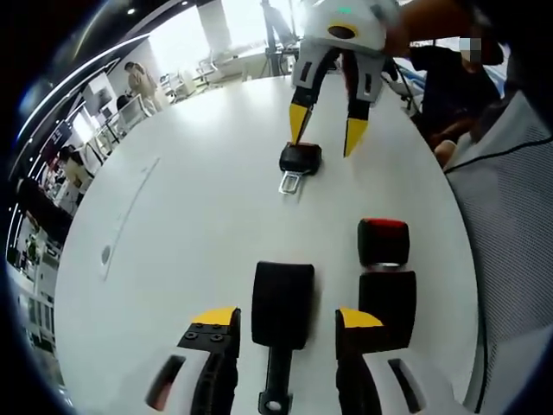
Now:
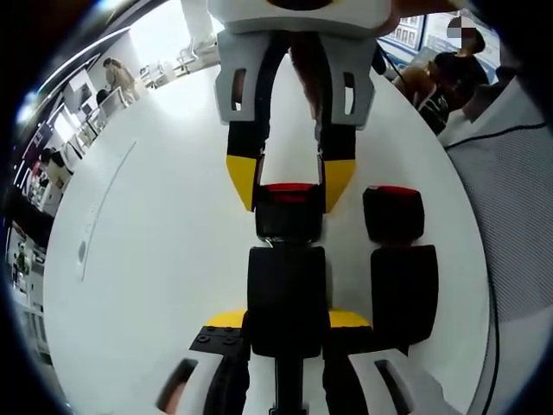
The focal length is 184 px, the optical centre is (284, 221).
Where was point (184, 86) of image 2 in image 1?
[208, 101]
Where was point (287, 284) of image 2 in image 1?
[285, 294]
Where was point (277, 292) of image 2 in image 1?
[277, 299]
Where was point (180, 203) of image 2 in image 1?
[202, 218]
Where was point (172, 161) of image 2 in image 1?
[196, 177]
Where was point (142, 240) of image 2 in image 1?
[165, 246]
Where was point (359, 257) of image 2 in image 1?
[350, 277]
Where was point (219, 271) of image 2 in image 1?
[233, 279]
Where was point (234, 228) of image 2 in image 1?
[248, 244]
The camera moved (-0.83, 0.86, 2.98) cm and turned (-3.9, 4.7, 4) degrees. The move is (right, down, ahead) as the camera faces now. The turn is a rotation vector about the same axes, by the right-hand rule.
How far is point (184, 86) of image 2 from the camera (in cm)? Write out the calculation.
In image 1: (208, 101)
Lens distortion: too large to triangulate
Depth ≈ 36.1 cm
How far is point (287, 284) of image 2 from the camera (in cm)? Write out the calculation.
In image 1: (285, 294)
Lens distortion: small
Without the rotation = (285, 294) rotated by (3.9, -4.7, -4) degrees = (275, 280)
Disparity in x = 275 - 287 = -12 px
Pixels from centre = 275 - 284 = -9 px
Depth = (focal length × move right - pixels from centre × move ahead) / disparity = (184 × (-0.83) - (-9) × 2.98) / (-12) = (-152.72 - (-26.82)) / (-12) = -125.9 / (-12) = 10.5 cm
